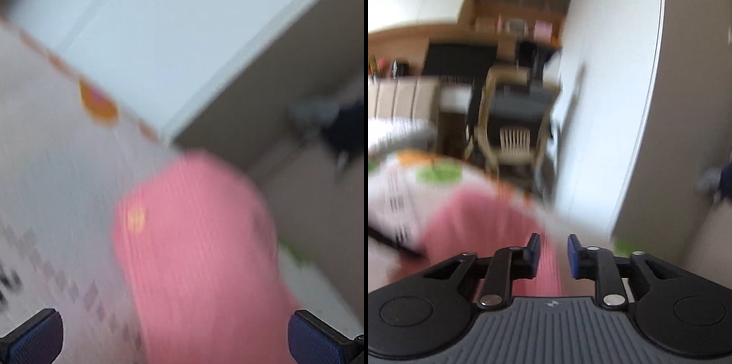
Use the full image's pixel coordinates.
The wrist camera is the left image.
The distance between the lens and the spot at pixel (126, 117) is 402 millimetres.
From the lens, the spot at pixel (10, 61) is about 335 millimetres away.
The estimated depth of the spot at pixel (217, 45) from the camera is 736 millimetres.
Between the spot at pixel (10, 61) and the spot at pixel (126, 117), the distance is 126 millimetres.
